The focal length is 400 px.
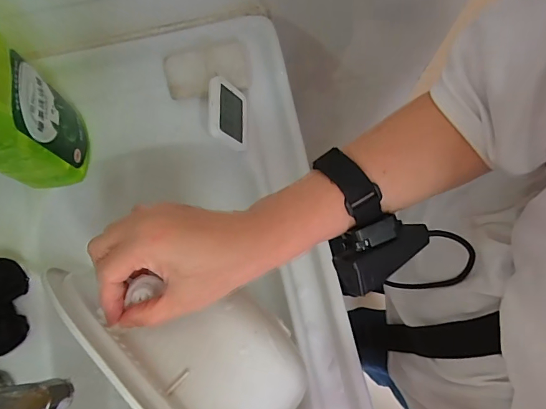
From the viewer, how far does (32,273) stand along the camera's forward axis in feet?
1.564

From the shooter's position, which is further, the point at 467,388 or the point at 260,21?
the point at 260,21

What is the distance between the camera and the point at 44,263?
20.30 inches

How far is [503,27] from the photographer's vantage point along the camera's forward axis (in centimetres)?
27.0

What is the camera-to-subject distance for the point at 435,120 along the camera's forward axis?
29.1 cm

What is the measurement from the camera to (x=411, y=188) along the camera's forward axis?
11.74 inches

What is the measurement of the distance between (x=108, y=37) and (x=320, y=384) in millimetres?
499

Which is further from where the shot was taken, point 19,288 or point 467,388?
point 19,288

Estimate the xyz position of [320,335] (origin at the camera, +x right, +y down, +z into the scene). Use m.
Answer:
(0.054, 0.151, 0.467)

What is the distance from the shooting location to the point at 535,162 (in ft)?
0.897

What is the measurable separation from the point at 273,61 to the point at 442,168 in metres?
0.304

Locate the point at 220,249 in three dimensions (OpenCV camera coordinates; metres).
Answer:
(-0.035, 0.030, 0.267)

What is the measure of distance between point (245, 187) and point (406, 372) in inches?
11.99

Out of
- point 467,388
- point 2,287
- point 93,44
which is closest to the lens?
point 467,388

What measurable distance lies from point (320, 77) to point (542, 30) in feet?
2.790

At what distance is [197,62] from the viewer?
1.771 feet

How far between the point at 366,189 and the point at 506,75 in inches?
4.49

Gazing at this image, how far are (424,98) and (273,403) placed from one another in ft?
0.840

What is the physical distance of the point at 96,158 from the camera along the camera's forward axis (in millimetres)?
532

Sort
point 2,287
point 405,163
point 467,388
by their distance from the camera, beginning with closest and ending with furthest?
1. point 405,163
2. point 467,388
3. point 2,287

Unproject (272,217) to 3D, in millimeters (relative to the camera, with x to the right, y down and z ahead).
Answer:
(-1, 9, 284)

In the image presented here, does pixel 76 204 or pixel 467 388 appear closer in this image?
pixel 467 388

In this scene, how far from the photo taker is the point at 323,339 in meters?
0.464
